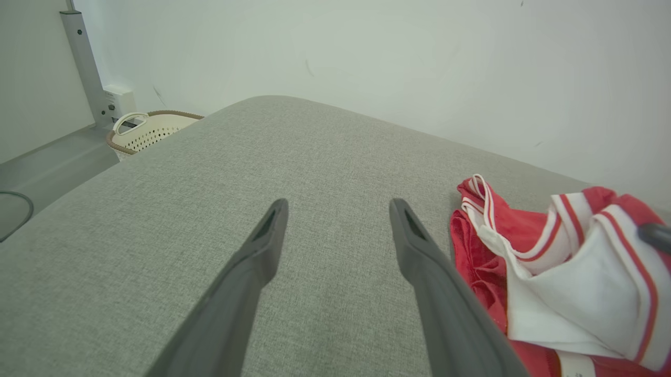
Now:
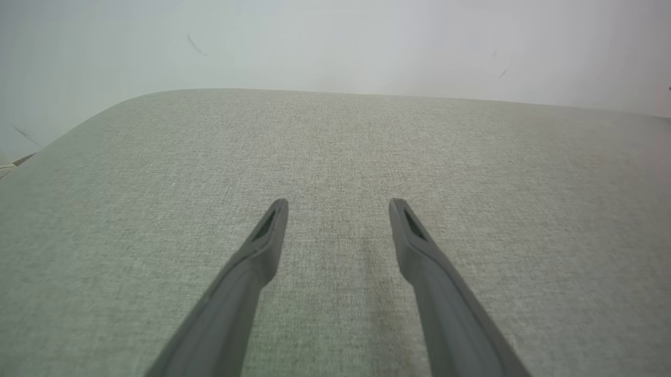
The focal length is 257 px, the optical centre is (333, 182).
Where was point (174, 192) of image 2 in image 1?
[315, 157]
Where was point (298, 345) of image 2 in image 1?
[379, 230]
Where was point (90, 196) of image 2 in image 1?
[269, 147]
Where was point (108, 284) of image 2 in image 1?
[292, 186]
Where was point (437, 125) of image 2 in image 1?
[470, 164]
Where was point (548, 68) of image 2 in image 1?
[579, 148]
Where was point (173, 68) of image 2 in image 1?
[286, 79]
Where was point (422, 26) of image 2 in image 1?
[480, 93]
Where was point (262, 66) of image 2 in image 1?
[350, 94]
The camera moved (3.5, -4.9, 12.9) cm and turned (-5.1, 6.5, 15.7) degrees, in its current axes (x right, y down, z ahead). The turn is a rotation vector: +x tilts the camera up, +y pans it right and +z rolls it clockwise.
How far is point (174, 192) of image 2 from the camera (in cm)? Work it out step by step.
Same point in image 1: (315, 157)
Lens distortion: small
Without the rotation = (315, 157) rotated by (5.1, -6.5, -15.7) degrees = (276, 143)
Disparity in x = 276 - 174 = 102 px
Pixels from centre = 276 - 333 = -57 px
Depth = (focal length * move right - pixels from centre * move ahead) / disparity = (257 * 3.5 - (-57) * 12.9) / 102 = (899.5 - (-735.3)) / 102 = 1634.8 / 102 = 16.0 cm
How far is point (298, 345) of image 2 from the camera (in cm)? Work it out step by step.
Same point in image 1: (379, 230)
Lens distortion: small
Without the rotation = (379, 230) rotated by (5.1, -6.5, -15.7) degrees = (357, 196)
Disparity in y = 196 - 345 = -149 px
Pixels from centre = 196 - 182 = 14 px
Depth = (focal length * move down - pixels from centre * move ahead) / disparity = (257 * (-4.9) - 14 * 12.9) / (-149) = (-1259.3 - 180.6) / (-149) = -1439.9 / (-149) = 9.7 cm
